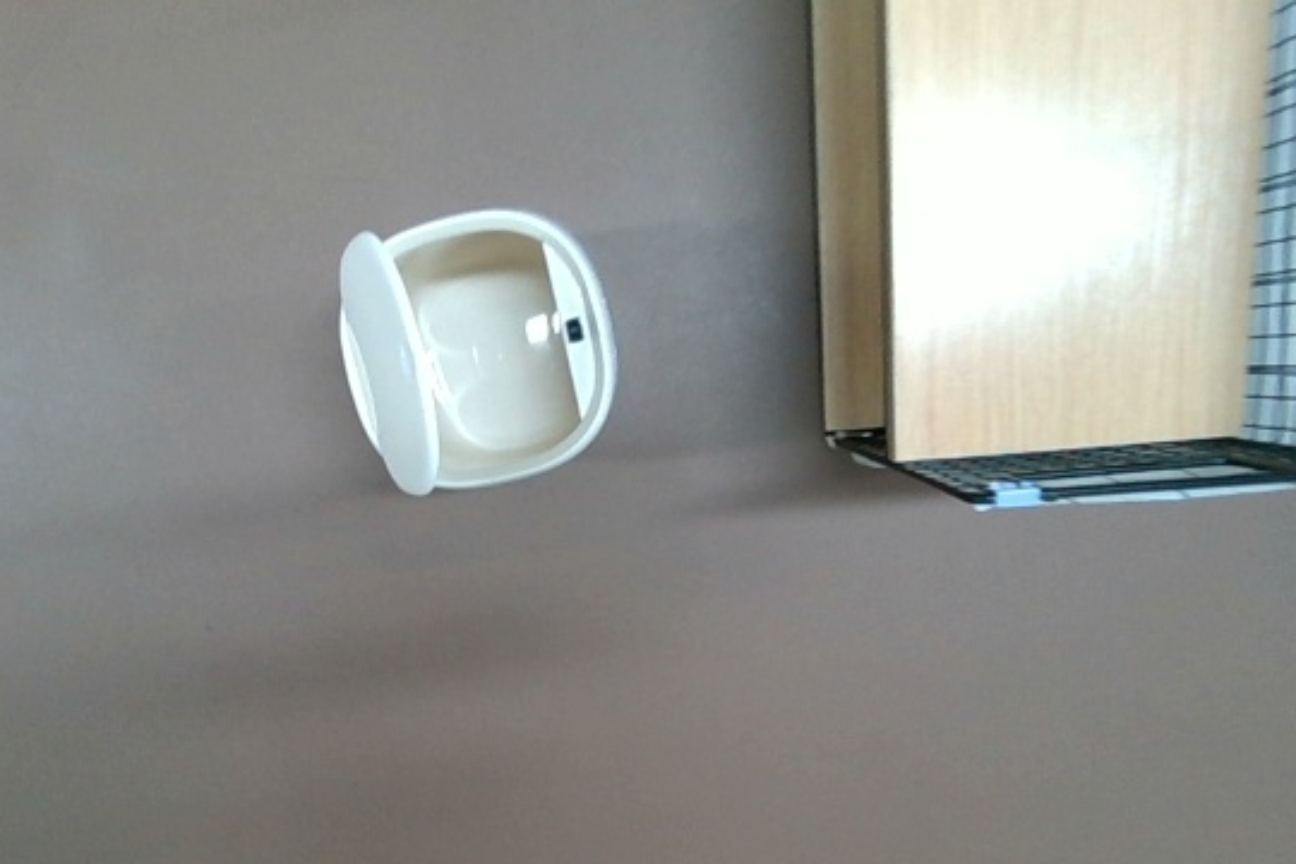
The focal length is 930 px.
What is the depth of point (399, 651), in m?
0.632
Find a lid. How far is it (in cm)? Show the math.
Position in the image: (375, 306)
Edges: (360, 234), (424, 492)
Size in pixels = √((424 - 360)² + (492 - 234)²) = 266 px
Real size ≈ 12.1 cm
Depth = focal length · real size / size in pixels = 930 · 12.1 / 266 = 42.3 cm
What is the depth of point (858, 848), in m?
0.641
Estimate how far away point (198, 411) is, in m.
0.605
